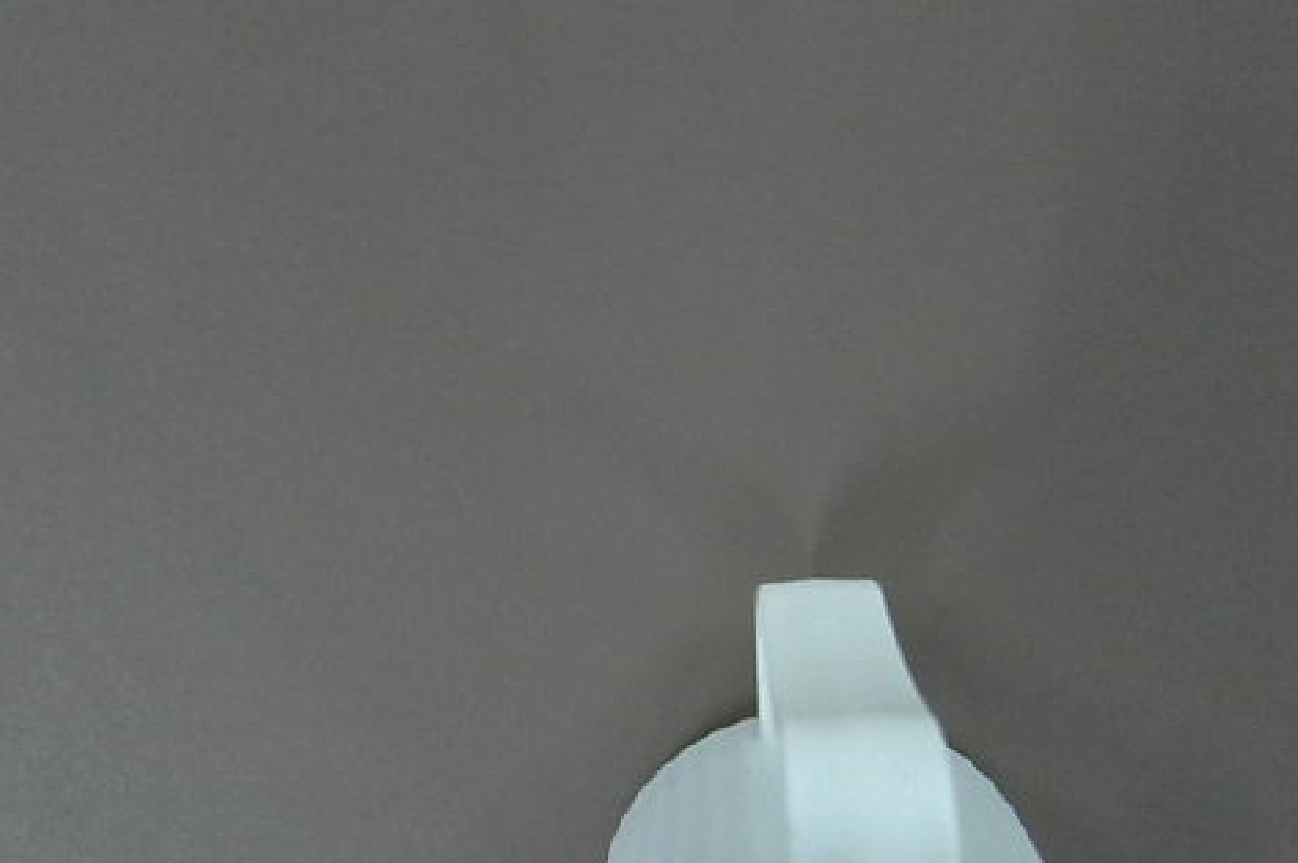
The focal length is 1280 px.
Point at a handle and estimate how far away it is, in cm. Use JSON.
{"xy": [848, 721], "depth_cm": 14.7}
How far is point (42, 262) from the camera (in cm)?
21.3
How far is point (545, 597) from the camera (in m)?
0.222
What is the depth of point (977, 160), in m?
0.197
